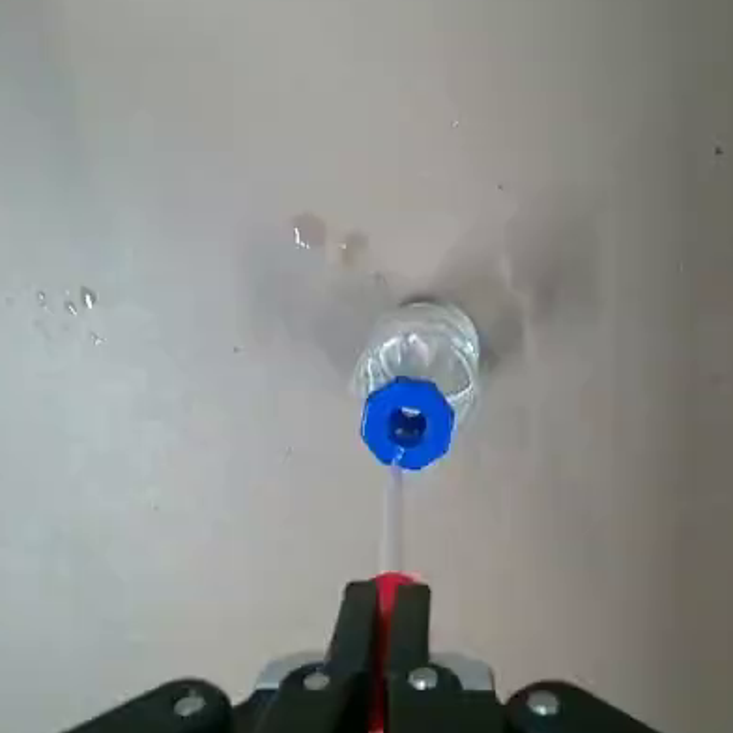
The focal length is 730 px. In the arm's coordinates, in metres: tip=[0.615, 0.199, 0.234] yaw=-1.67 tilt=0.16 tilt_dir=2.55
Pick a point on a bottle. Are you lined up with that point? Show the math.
Bottle: pixel (417, 365)
Spot straight below the gripper: (434, 424)
Offset right in the picture ≈ -0.008 m
Offset up in the picture ≈ 0.017 m
Picture right, in the arm's axes = (cos(yaw), sin(yaw)) = (cos(-1.67), sin(-1.67)) = (-0.099, -0.995)
Picture up, in the arm's axes = (-sin(yaw), cos(yaw)) = (0.995, -0.099)
Move = offset right * picture right + offset up * picture up = -0.008 * (-0.099, -0.995) + 0.017 * (0.995, -0.099) = (0.018, 0.006) m
Goal = tip + move = (0.615, 0.199) + (0.018, 0.006) = (0.633, 0.205) m
Length of the move = sqrt(0.018^2 + 0.006^2) = 0.019 m
Lined up (within 0.02 m)? 0.019 < 0.02, so yes
